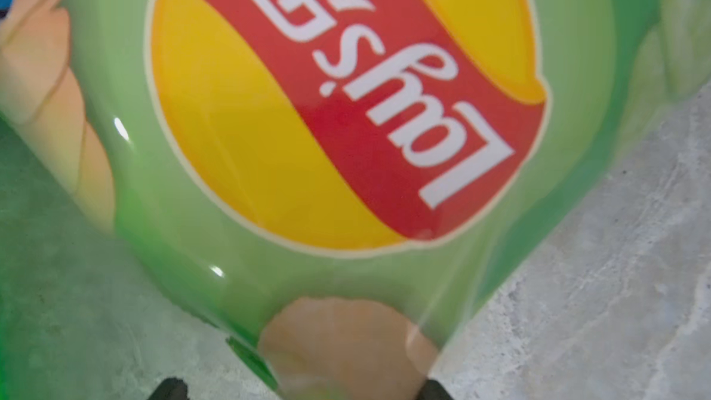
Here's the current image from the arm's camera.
Input: In the gripper's frame of reference, is the green bag at pixel (331,67) up or down from the jaws' axis, and how much?
Output: up by 6.8 centimeters
Input: what sideways move puts the gripper in line with the green bag at pixel (331,67)?
Output: right by 0.5 centimeters
Input: How much farther forward along the approach axis is the green bag at pixel (331,67) than the fingertips?
Output: 1.8 centimeters
